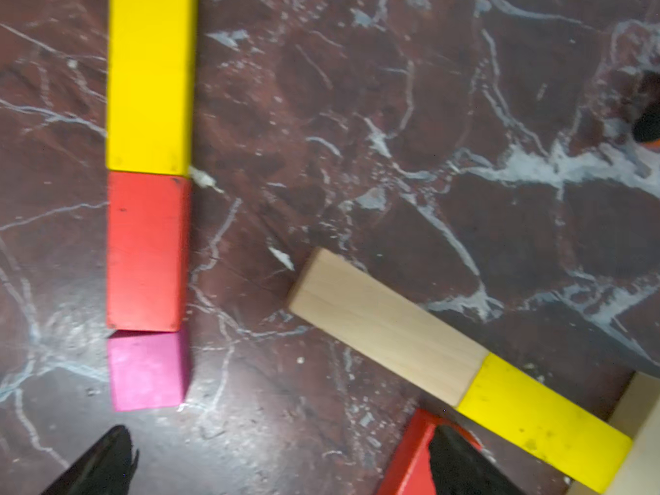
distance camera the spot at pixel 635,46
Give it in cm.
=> 18.6
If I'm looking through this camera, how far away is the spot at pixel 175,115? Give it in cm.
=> 12.3
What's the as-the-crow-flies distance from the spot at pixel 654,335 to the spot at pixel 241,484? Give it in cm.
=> 22.7
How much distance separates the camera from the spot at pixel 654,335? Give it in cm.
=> 20.2
